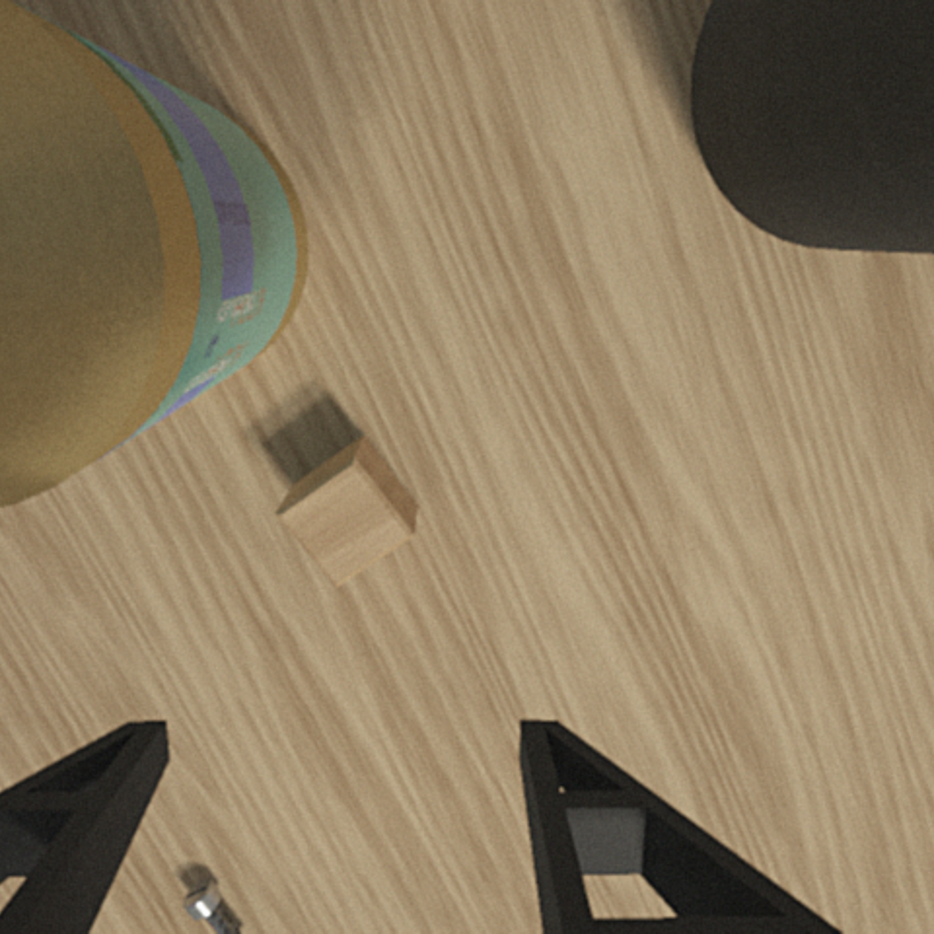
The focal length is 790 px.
tool tip to the bolt along axis = 0.104 m
vertical aim offset for the bolt, gripper frame = Down 0.122 m
viewer distance to the block = 0.168 m
